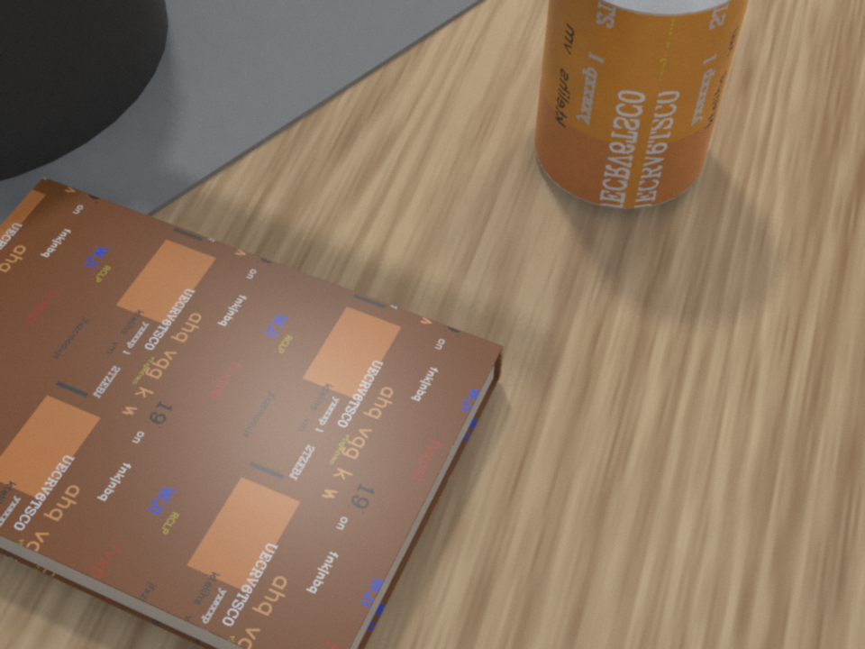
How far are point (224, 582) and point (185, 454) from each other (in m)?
0.05

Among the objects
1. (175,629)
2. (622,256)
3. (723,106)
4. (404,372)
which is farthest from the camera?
(723,106)

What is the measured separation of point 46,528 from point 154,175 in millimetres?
177

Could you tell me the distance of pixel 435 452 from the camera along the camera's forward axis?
396mm

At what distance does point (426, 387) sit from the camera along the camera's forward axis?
0.41 metres

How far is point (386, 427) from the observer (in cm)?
40.2

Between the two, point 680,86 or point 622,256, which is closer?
point 680,86

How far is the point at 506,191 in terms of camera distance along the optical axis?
499 millimetres

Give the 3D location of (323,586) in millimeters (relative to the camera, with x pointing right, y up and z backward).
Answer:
(-35, -83, -368)

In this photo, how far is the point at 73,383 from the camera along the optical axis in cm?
41.2

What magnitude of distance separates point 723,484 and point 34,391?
24.6 cm

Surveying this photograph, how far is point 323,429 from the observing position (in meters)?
0.40

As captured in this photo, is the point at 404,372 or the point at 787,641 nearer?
the point at 787,641

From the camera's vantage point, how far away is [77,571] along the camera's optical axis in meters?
0.38

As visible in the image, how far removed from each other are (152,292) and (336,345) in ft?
0.24

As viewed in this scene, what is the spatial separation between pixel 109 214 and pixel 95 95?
70 mm

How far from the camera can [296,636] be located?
1.176ft

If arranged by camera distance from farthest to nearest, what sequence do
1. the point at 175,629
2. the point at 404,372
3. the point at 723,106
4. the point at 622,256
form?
1. the point at 723,106
2. the point at 622,256
3. the point at 404,372
4. the point at 175,629

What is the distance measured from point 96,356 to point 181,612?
0.346ft

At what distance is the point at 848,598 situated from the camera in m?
0.39

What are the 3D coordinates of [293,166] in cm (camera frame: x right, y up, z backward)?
(-6.1, 6.9, -50.7)

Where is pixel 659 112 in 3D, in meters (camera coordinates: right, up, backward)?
(0.086, 0.081, -0.443)

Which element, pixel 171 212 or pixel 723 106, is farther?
pixel 723 106
